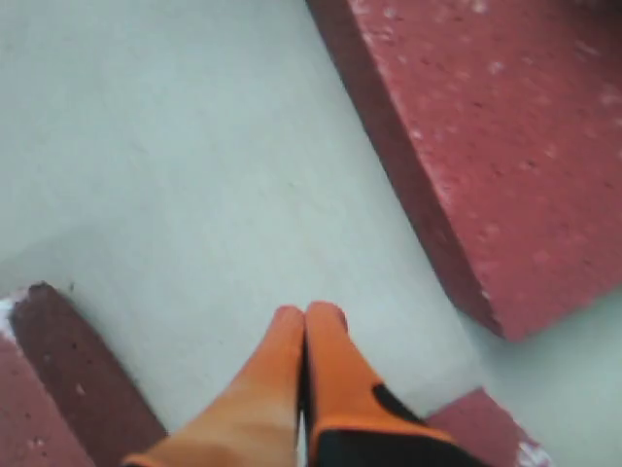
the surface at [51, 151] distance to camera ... 17 centimeters.
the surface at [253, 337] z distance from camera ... 19 centimeters.
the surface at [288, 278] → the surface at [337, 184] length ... 4 centimeters.
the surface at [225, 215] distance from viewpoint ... 18 centimeters.
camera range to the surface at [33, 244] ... 18 centimeters.
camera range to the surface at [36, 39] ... 17 centimeters.
